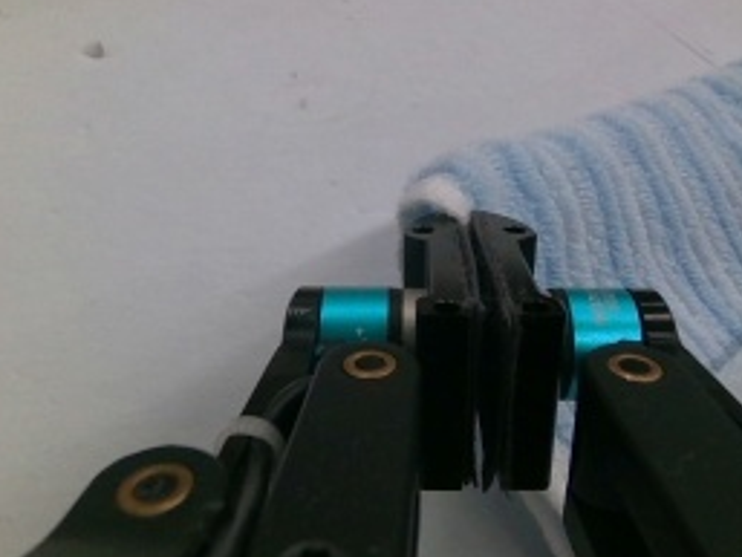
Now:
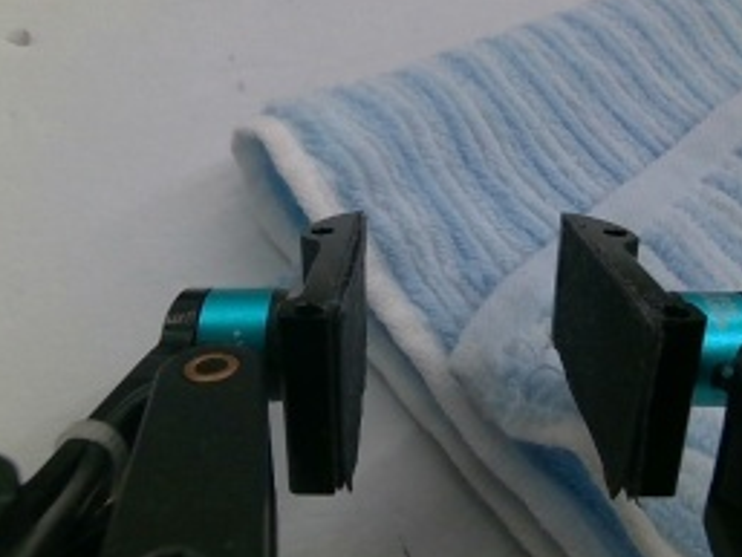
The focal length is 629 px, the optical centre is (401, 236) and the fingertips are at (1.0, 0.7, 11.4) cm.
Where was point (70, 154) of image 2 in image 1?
[142, 167]
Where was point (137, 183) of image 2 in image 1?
[205, 197]
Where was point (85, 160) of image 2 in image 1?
[156, 173]
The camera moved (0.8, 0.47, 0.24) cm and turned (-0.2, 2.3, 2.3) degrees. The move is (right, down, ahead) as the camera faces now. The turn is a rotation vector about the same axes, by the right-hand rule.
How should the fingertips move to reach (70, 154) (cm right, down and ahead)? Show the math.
In image 1: (142, 167)
Lens distortion: small
With the camera's turn undone = (142, 167) rotated by (0.2, -2.3, -2.3) degrees = (109, 175)
Disparity in x = 109 - 70 = 39 px
Pixels from centre = 109 - 401 = -292 px
Depth = (focal length · move right - pixels from centre · move ahead) / disparity = (629 · 0.8 - (-292) · 0.24) / 39 = (503.2 - (-70.08)) / 39 = 573.28 / 39 = 14.7 cm
Right of the camera = (x - centre x) · depth / focal length = (70 - 401) · 14.7 / 629 = -7.7 cm
Down from the camera = (y - centre y) · depth / focal length = (154 - 236) · 14.7 / 629 = -1.9 cm
Offset = (right, down, depth) - fingertips = (-7.7, -1.9, 14.7) - (1.0, 0.7, 11.4) = (-8.7, -2.6, 3.3) cm
Would closing now pinch that exact spot? no
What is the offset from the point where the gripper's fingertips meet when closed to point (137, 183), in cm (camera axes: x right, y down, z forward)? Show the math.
In image 1: (205, 197)
Lens distortion: small
With the camera's turn undone = (205, 197) rotated by (0.2, -2.3, -2.3) degrees = (175, 203)
Disparity in x = 175 - 137 = 38 px
Pixels from centre = 175 - 401 = -226 px
Depth = (focal length · move right - pixels from centre · move ahead) / disparity = (629 · 0.8 - (-226) · 0.24) / 38 = (503.2 - (-54.24)) / 38 = 557.44 / 38 = 14.7 cm
Right of the camera = (x - centre x) · depth / focal length = (137 - 401) · 14.7 / 629 = -6.2 cm
Down from the camera = (y - centre y) · depth / focal length = (183 - 236) · 14.7 / 629 = -1.2 cm
Offset = (right, down, depth) - fingertips = (-6.2, -1.2, 14.7) - (1.0, 0.7, 11.4) = (-7.2, -1.9, 3.3) cm
Would closing now pinch that exact spot? no
